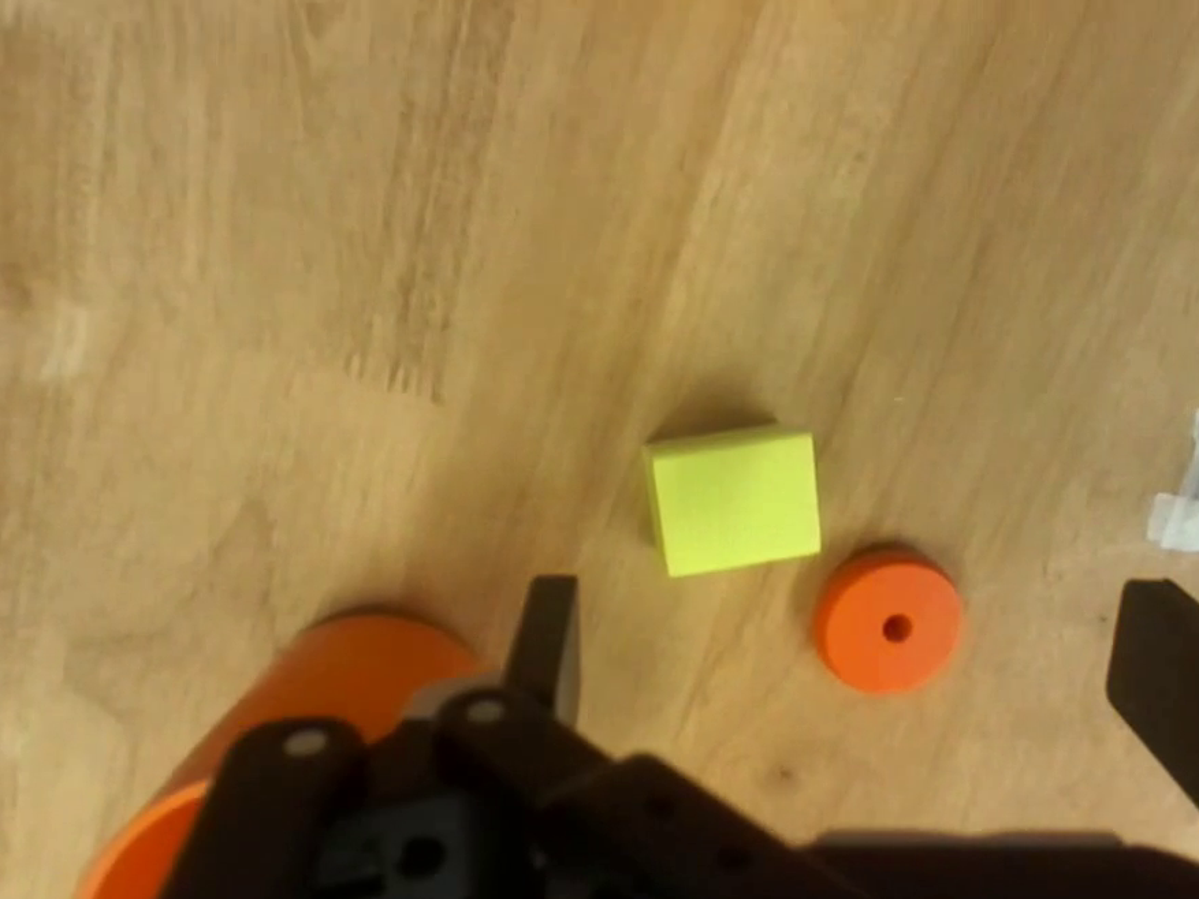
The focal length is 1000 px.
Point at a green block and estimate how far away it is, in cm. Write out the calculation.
Position in the image: (729, 480)
Endpoints: (653, 511), (815, 487)
Apparent size = √((815 - 653)² + (511 - 487)²) = 164 px
Physical size ≈ 3.5 cm
Depth = focal length × physical size / apparent size = 1000 × 3.5 / 164 = 21.3 cm
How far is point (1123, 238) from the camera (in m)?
0.23
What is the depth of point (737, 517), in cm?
21.4
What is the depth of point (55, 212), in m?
0.21
